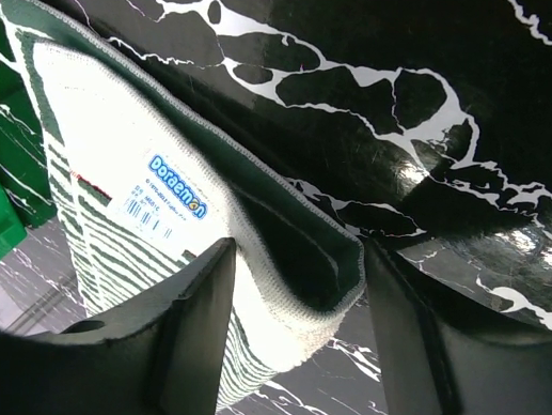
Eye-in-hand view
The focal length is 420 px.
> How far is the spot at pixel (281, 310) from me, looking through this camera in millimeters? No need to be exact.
approximately 138 mm
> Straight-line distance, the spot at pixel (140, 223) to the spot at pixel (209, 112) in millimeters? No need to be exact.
approximately 71 mm
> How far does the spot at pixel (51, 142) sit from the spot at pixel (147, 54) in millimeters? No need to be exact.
approximately 105 mm
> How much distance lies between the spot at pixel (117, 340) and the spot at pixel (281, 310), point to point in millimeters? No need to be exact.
approximately 80 mm
